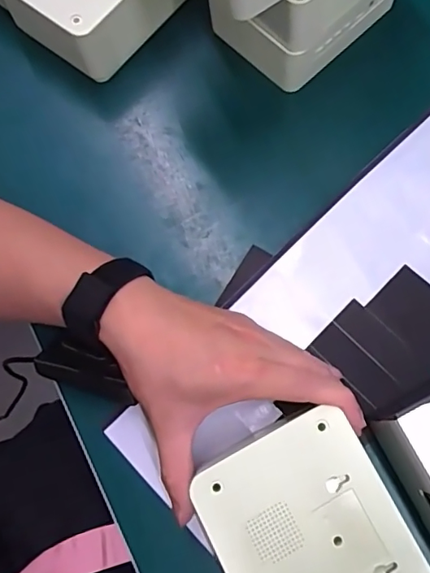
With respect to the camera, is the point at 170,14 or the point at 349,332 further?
the point at 170,14

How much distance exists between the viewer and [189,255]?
1.291ft

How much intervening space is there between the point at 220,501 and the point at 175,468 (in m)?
0.033

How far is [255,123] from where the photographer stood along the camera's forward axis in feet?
1.425

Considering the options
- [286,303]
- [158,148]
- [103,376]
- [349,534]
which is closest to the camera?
[349,534]

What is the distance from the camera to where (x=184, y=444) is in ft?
0.998

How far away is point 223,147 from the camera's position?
0.441m

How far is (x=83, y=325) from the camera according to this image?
31.4cm

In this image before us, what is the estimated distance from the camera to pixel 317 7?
0.345m

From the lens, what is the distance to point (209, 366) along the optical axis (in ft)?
0.962

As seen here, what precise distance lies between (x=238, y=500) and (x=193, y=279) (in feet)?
0.533

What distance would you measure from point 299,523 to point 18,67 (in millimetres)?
422

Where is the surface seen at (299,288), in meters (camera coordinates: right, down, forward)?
(0.065, 0.001, 0.373)

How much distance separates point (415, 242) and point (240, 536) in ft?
0.790

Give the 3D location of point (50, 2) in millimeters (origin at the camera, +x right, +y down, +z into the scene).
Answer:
(-122, -214, 386)

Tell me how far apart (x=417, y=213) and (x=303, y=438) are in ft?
0.650

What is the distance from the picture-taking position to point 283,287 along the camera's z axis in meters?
0.374

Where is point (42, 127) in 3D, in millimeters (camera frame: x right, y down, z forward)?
(-139, -131, 423)

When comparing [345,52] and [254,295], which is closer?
[254,295]

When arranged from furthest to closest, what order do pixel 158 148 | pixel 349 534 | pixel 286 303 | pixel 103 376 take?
pixel 158 148
pixel 286 303
pixel 103 376
pixel 349 534

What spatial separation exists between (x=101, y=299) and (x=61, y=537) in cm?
23.3

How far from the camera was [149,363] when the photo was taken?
30.3 cm

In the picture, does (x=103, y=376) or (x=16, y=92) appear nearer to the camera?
(x=103, y=376)
